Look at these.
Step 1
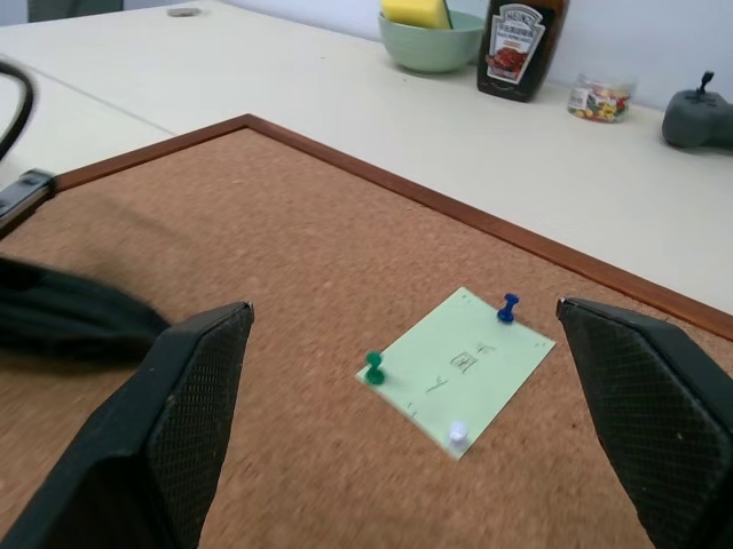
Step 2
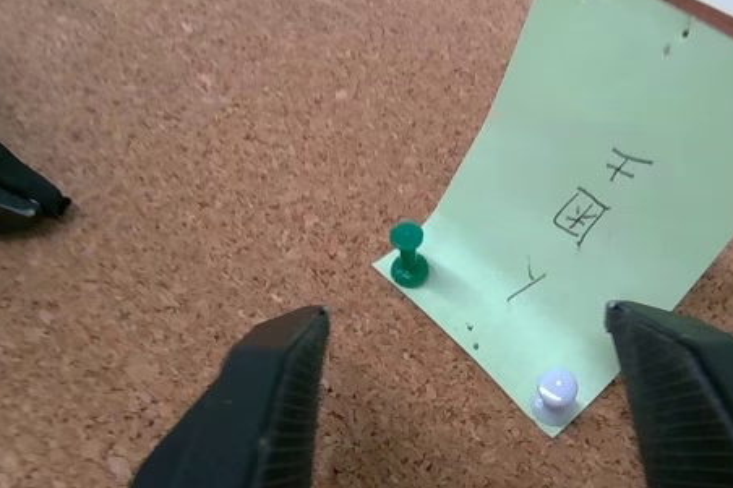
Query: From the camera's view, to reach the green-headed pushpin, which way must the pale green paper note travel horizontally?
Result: left
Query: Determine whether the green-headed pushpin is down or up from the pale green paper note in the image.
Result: down
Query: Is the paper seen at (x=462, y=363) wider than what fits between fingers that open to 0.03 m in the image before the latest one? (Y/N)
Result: Y.
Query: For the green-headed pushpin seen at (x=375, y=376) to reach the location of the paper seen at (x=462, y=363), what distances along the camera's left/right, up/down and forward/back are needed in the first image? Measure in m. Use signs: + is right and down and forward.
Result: [0.037, -0.003, 0.011]
